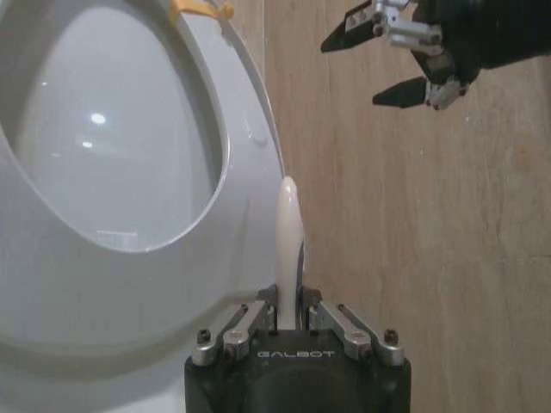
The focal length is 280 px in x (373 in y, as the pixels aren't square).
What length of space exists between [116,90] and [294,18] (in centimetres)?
71.6

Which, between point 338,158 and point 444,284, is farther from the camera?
point 338,158

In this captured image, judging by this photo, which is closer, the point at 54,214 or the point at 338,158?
the point at 54,214

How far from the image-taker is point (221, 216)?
290mm

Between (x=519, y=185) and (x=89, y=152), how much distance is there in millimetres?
623

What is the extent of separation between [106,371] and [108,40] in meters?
0.300

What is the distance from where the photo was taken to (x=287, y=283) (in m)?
0.179

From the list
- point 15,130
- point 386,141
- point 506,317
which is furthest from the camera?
point 386,141

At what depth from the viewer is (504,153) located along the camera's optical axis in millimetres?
476

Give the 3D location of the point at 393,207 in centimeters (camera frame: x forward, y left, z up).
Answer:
(61.1, -25.2, 0.5)

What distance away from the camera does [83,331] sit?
21.4cm

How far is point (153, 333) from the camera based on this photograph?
24.1 centimetres

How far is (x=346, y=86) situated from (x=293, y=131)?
0.190 meters

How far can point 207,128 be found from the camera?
38.3 centimetres

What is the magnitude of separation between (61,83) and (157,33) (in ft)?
0.475

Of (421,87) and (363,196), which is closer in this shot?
(421,87)

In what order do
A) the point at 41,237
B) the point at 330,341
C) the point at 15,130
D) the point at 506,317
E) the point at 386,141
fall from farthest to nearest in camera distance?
the point at 386,141 > the point at 506,317 > the point at 15,130 > the point at 41,237 > the point at 330,341

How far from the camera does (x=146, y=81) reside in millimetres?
375

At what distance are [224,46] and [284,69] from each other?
52.7 cm

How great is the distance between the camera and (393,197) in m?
0.613

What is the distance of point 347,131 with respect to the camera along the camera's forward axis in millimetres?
717

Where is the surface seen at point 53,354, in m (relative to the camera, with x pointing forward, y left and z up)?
(0.215, 0.174, -0.083)

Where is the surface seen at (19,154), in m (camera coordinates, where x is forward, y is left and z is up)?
(0.260, 0.241, 0.039)
